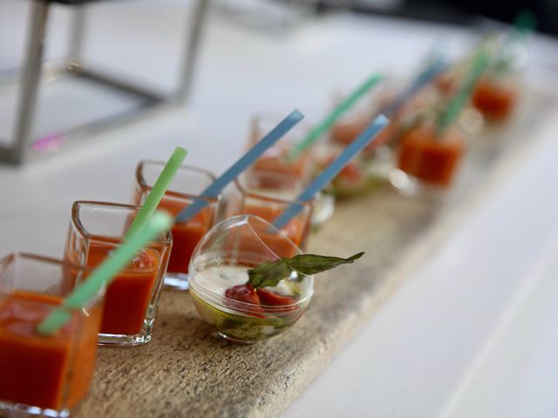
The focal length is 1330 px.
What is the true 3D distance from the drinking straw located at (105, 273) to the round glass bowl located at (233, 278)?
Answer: ~0.117 metres
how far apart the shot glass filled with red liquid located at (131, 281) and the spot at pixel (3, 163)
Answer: ~0.264 metres
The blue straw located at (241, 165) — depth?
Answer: ~0.627 metres
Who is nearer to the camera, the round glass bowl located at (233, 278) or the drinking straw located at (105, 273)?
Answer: The drinking straw
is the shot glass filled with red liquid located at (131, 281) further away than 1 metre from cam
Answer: No
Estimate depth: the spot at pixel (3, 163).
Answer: ~0.815 metres
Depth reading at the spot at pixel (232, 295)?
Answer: ~0.600 metres
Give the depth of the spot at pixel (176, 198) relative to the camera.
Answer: ~0.643 metres
